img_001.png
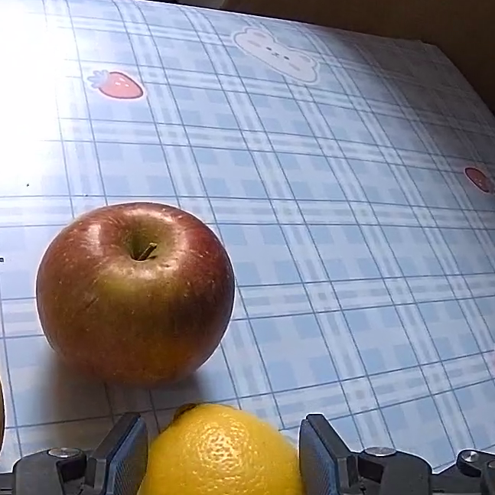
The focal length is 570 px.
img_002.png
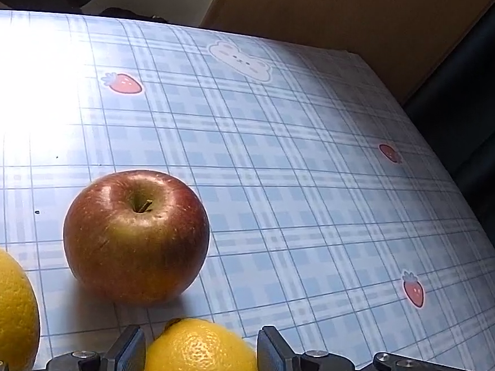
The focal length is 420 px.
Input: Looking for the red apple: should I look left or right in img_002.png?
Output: Left
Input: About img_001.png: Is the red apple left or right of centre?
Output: Left
